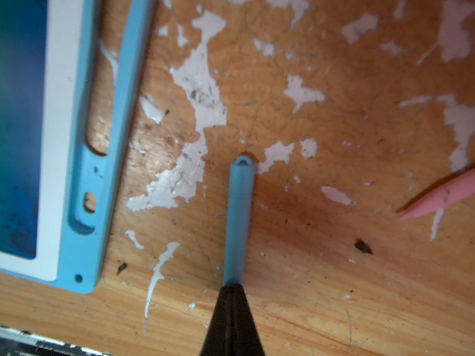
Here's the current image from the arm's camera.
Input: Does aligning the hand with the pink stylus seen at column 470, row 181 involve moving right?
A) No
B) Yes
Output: B) Yes
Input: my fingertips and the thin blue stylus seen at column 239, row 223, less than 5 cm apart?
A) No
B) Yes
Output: B) Yes
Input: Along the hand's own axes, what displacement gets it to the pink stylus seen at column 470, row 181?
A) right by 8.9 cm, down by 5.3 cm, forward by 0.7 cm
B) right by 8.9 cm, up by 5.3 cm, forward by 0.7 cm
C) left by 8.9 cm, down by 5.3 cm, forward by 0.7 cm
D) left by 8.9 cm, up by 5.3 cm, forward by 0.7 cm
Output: B) right by 8.9 cm, up by 5.3 cm, forward by 0.7 cm
